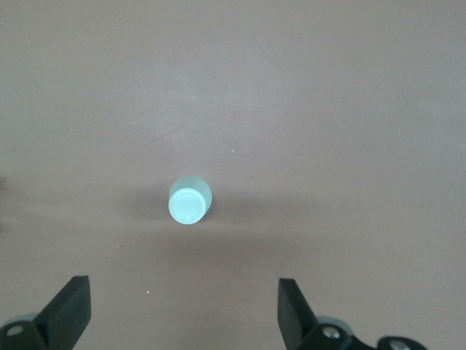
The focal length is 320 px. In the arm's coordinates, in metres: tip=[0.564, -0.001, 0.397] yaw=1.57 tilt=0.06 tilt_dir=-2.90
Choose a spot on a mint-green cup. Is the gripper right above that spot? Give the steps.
Mint-green cup: pixel (188, 201)
Where the gripper would land: (202, 197)
Offset right in the picture ≈ -0.021 m
Offset up in the picture ≈ -0.004 m
Picture right, in the arm's axes = (cos(yaw), sin(yaw)) = (cos(1.57), sin(1.57)) = (0.001, 1.000)
Picture up, in the arm's axes = (-sin(yaw), cos(yaw)) = (-1.000, 0.001)
Move = offset right × picture right + offset up × picture up = -0.021 × (0.001, 1.000) + (-0.004) × (-1.000, 0.001) = (0.004, -0.021) m
New position = tip + move = (0.564, -0.001) + (0.004, -0.021) = (0.568, -0.022) m
Distance to move = √(0.004² + (-0.021)²) = 0.021 m
Lined up (within 0.02 m)? 0.021 ≥ 0.02, so no
